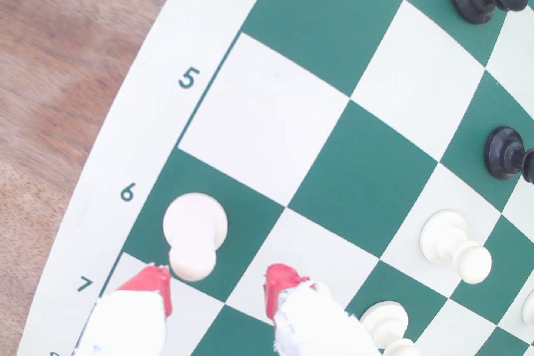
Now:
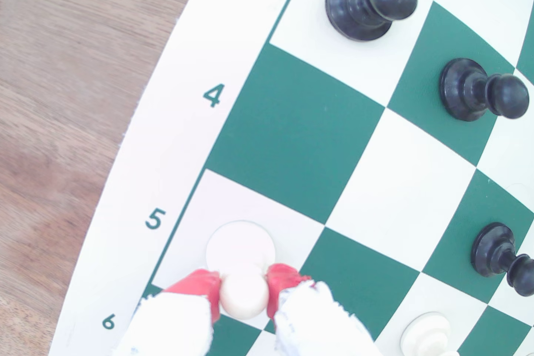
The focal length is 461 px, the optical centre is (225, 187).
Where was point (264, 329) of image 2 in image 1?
[287, 206]
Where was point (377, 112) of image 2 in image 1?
[395, 3]
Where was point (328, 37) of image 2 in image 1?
out of view
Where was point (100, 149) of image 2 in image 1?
[141, 11]
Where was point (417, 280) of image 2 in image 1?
[435, 171]
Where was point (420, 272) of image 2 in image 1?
[437, 162]
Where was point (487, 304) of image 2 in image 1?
[501, 213]
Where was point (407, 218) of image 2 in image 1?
[425, 104]
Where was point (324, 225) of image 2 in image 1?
[349, 98]
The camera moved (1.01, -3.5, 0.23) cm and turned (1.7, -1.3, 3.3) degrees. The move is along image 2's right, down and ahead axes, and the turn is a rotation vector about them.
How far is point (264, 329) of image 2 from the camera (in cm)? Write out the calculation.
Match in image 1: (287, 206)
Lens distortion: too large to triangulate
Estimated depth ≈ 13.3 cm
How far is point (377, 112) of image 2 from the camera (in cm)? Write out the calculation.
Match in image 1: (395, 3)
Lens distortion: too large to triangulate
Estimated depth ≈ 11.8 cm
